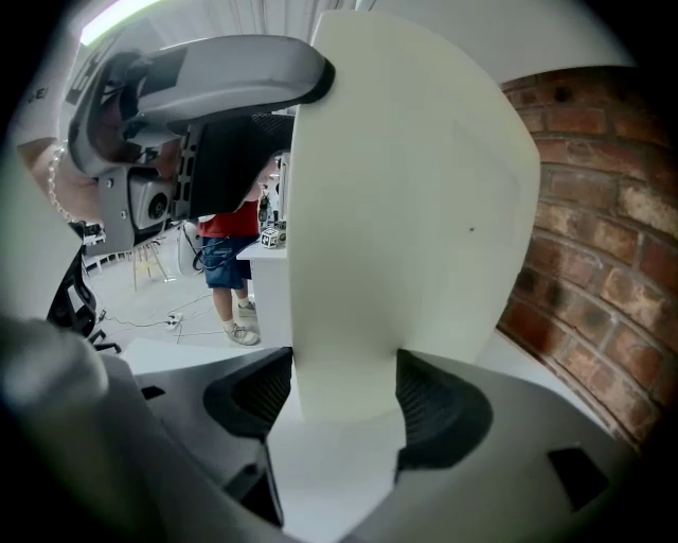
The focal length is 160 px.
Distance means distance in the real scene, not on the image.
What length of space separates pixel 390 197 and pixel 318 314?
66mm

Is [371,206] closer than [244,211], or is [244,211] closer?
[371,206]

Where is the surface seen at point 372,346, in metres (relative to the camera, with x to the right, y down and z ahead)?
(0.017, 0.043, 0.087)

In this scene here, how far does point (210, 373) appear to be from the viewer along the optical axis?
4.6 cm

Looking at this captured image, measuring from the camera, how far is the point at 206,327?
1.14m

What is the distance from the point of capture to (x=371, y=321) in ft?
0.27

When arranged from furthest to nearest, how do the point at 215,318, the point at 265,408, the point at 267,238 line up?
the point at 215,318
the point at 267,238
the point at 265,408

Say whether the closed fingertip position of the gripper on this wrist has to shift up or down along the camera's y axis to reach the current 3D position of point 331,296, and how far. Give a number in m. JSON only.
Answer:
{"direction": "up", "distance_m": 0.041}

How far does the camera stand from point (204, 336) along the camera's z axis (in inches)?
40.20

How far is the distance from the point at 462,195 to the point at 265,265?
2.458ft

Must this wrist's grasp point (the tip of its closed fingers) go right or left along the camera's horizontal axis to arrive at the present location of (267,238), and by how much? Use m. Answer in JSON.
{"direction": "left", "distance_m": 0.370}

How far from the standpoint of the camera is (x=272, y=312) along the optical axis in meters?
0.79

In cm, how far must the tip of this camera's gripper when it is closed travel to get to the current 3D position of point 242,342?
128.2

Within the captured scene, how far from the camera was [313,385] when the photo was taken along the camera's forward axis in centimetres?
8.8

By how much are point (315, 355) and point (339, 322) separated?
2.5cm

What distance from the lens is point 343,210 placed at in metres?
0.07

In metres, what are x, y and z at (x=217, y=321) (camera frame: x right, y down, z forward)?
(-1.154, 0.458, 1.222)

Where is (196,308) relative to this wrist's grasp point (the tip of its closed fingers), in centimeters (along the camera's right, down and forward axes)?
(-154.0, 32.7, 121.8)

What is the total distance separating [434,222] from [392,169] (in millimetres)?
36

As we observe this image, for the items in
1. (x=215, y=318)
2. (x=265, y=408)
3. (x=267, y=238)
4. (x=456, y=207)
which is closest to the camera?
(x=265, y=408)

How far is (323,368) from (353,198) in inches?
3.64

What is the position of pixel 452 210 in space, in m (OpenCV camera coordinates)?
(0.064, -0.036, 0.080)

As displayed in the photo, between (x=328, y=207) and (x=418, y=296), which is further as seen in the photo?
(x=418, y=296)

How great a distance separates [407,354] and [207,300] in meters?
2.10

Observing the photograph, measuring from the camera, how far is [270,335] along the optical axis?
0.84 metres

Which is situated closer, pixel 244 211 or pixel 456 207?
pixel 456 207

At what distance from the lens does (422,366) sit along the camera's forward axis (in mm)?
66
